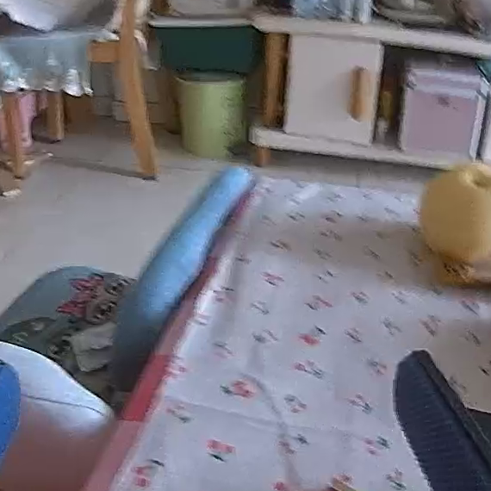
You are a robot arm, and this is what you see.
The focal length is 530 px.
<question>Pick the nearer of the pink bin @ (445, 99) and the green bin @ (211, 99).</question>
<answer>The pink bin.</answer>
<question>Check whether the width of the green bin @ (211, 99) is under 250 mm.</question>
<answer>Yes.</answer>
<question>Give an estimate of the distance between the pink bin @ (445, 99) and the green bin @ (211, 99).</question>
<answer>Approximately 660 mm.</answer>
